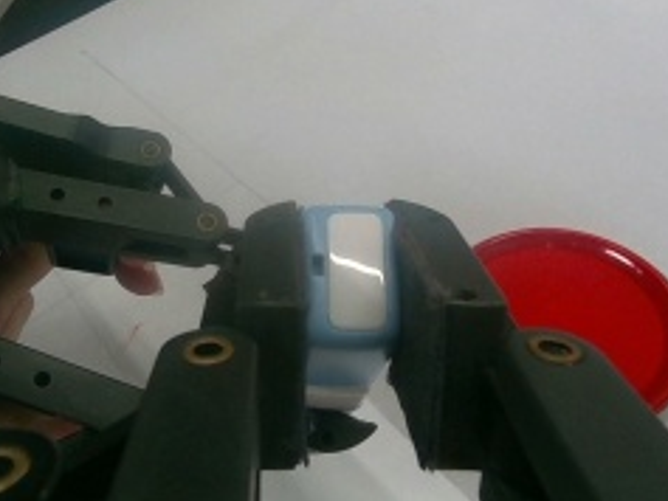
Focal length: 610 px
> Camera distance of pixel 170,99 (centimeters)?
Looks like 34.2 centimeters.
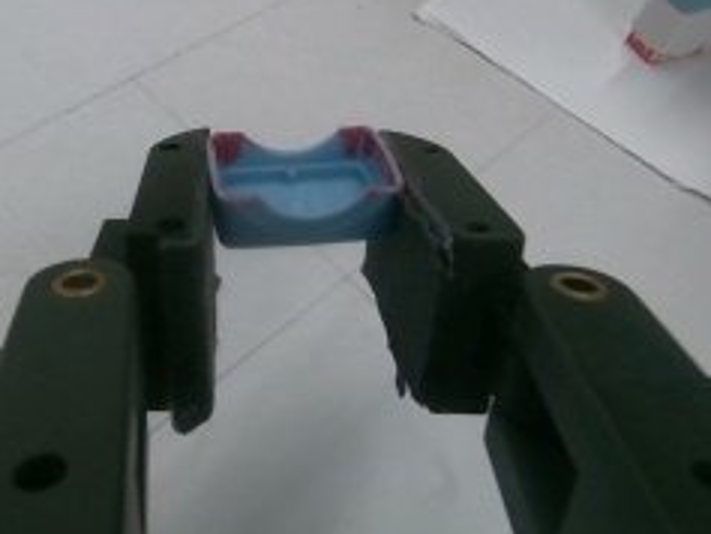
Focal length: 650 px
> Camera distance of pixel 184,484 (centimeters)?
Looks like 13.2 centimeters.
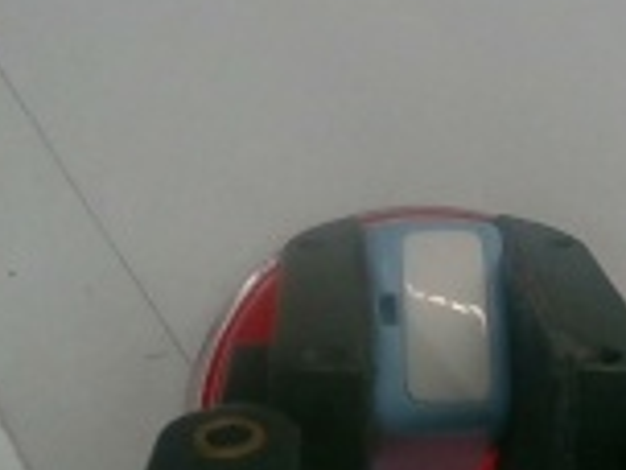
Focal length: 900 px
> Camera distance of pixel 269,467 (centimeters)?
Looks like 6.7 centimeters.
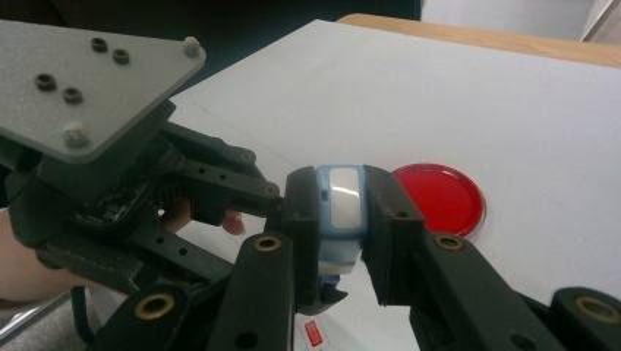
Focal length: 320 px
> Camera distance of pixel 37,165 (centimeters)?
Looks like 10.1 centimeters.
